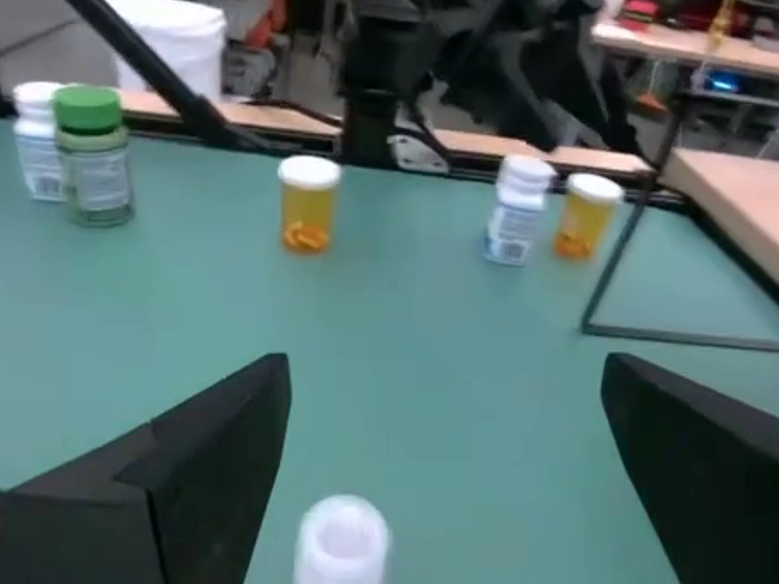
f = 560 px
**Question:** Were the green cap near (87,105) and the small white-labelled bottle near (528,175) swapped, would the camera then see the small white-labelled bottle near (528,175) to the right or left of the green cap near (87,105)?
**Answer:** left

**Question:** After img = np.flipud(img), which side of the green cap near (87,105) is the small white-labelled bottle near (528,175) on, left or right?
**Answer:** right

